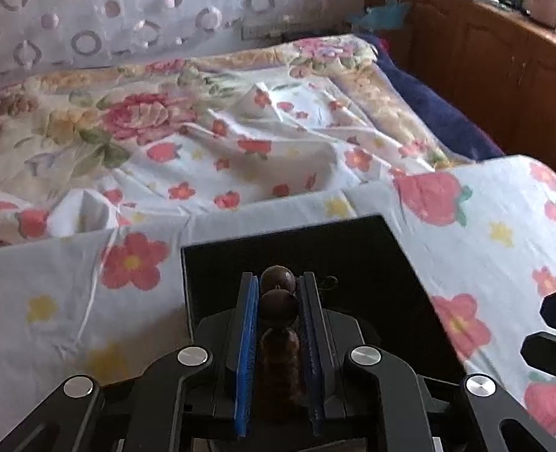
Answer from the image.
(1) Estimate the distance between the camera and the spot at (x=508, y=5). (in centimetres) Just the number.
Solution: 121.8
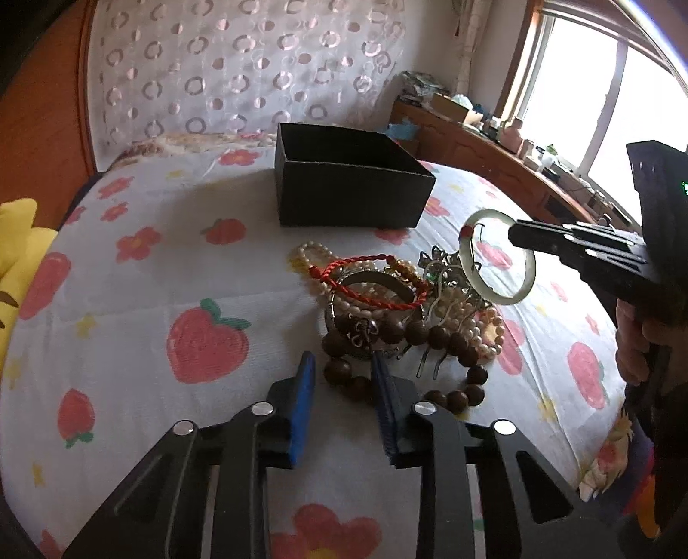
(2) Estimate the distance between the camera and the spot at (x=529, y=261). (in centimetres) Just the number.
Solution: 16.6
